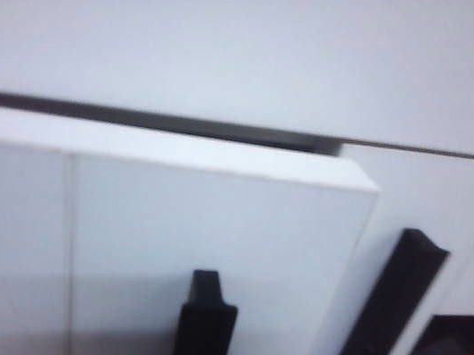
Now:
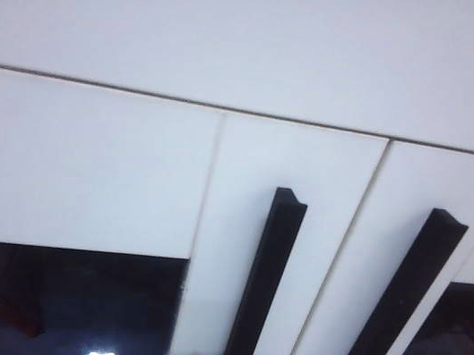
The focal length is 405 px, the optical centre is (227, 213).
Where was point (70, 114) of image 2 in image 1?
out of view
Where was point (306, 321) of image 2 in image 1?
out of view
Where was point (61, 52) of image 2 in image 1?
out of view
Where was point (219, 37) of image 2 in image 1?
out of view
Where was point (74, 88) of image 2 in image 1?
out of view
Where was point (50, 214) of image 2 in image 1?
out of view
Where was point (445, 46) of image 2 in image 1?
out of view
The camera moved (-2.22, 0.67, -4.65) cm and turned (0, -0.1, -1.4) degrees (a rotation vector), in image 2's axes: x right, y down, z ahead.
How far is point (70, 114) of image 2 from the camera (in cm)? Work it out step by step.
Same point in image 1: out of view, so can't triangulate
Estimated depth ≈ 13.8 cm
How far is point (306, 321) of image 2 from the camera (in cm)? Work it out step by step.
Same point in image 1: out of view, so can't triangulate
Estimated depth ≈ 21.6 cm
